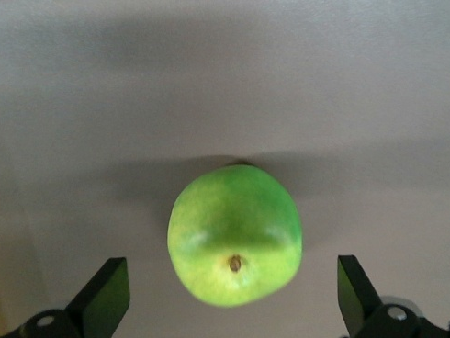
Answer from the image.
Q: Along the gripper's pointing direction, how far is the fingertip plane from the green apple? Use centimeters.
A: 2.3
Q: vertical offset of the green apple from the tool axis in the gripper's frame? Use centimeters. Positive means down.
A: -1.0
